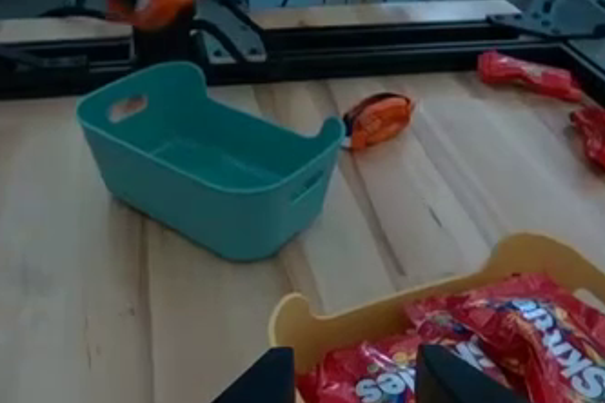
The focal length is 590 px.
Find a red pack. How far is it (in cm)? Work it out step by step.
Location: (547, 80)
Endpoints: (478, 65), (578, 86)
Apparent span = √((578 − 478)² + (86 − 65)²) = 102 px
Real span ≈ 8.9 cm
Distance from the camera = focal length × real span / apparent span = 590 × 8.9 / 102 = 51.5 cm
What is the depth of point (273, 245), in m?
0.337
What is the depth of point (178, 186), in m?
0.330
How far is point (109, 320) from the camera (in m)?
0.313
